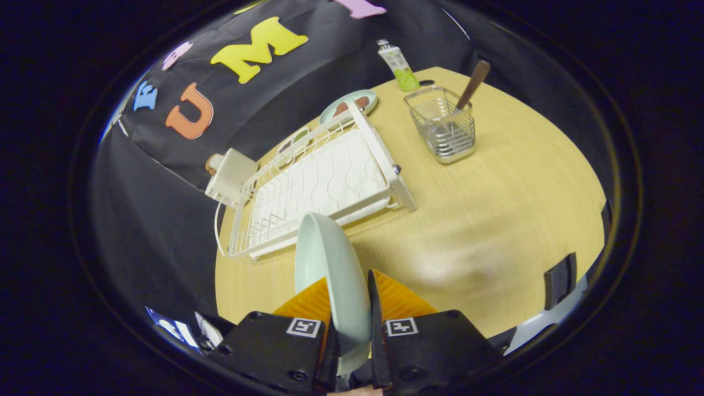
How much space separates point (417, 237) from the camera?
215mm

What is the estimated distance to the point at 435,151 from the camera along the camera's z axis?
0.810 feet

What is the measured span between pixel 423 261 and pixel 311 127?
628 millimetres

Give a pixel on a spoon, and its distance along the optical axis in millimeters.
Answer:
(470,88), 149 millimeters

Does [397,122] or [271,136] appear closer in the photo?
[397,122]

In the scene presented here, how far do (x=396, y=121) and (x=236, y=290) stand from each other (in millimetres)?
682

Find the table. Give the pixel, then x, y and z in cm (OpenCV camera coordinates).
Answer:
(495,220), at (16.9, 2.5, 16.7)

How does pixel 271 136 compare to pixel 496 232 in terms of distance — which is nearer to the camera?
pixel 496 232

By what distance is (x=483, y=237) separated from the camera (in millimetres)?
167

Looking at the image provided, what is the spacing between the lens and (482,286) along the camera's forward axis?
0.447ft

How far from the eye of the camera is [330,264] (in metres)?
0.099

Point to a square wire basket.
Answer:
(443, 129)

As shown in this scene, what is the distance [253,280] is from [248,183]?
307 millimetres

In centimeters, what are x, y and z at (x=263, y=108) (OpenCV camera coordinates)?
(-41.5, -48.1, 59.6)

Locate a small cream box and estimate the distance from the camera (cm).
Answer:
[231, 173], 50.1 cm

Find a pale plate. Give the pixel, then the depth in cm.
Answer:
[330, 269], 9.6 cm

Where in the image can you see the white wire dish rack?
[319,187]

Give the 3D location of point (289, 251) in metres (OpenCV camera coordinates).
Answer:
(-0.133, 0.111, 0.320)

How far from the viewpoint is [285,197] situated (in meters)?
0.408

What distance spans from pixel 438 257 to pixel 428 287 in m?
0.044

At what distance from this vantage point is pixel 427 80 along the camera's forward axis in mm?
406

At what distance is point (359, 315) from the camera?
0.261 ft

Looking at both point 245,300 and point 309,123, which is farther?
point 309,123
